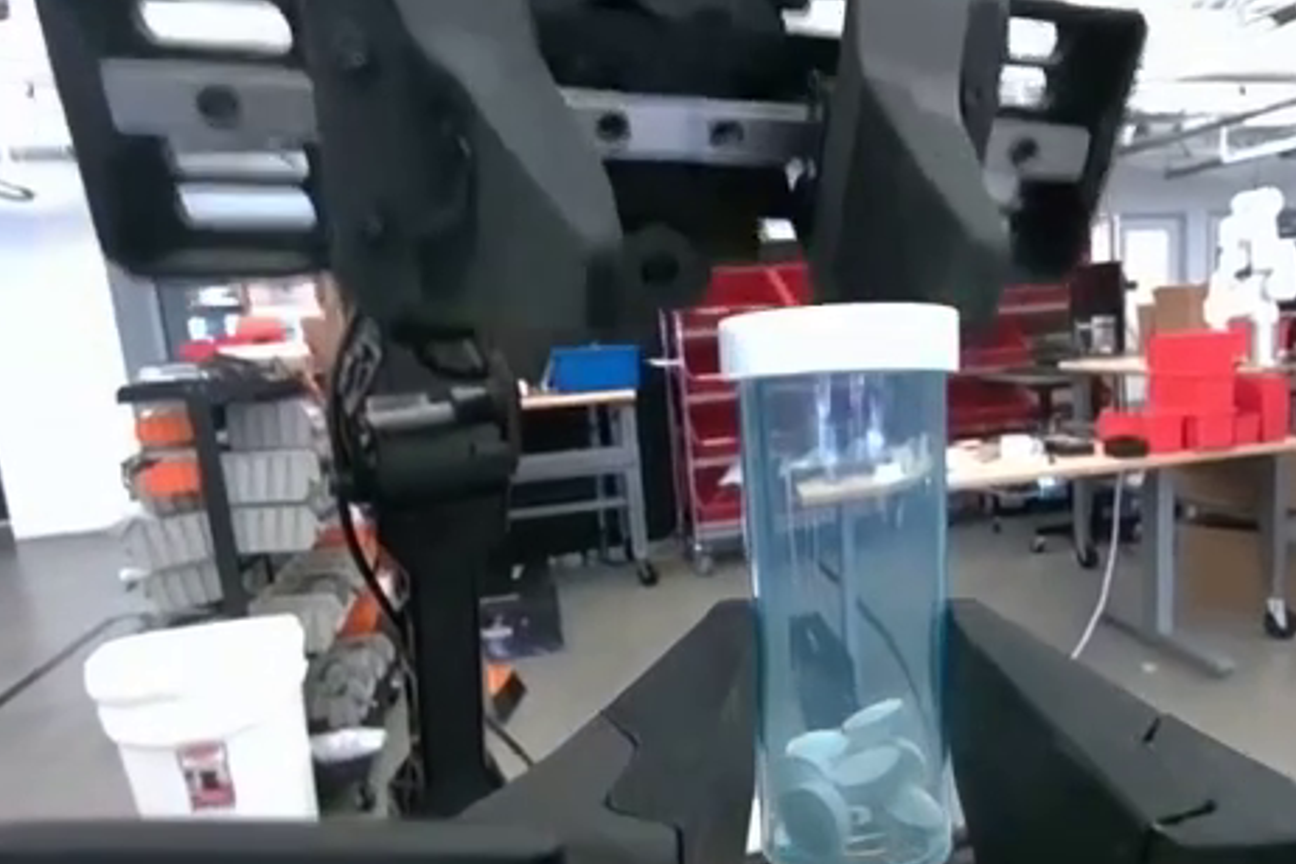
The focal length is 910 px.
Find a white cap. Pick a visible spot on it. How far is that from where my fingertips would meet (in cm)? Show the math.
Where the fingertips would meet: at (843, 633), depth ≈ 10.9 cm
White cap: at (873, 335), depth ≈ 9.2 cm
Ahead = object depth - fingertip depth = 9.2 - 10.9 = -1.7 cm
Right of the fingertips ≈ 0.1 cm
Down from the fingertips ≈ -3.3 cm
Distance = √(ahead² + right² + down²) = √((-1.7)² + 0.1² + (-3.3)²) = 3.7 cm
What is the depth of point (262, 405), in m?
2.422
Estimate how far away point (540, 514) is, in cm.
429.9
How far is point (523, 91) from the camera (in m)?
0.115
